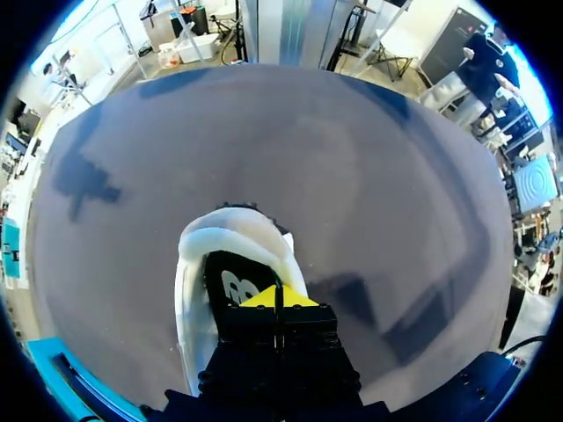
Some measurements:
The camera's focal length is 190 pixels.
farther from viewpoint the shoe at pixel (198, 273) vs the spot at (311, 83): the spot at (311, 83)
est. distance the spot at (380, 296) to the shoe at pixel (198, 273): 19.5 centimetres
the spot at (297, 103) to the spot at (380, 296) depth separation: 5.6 centimetres
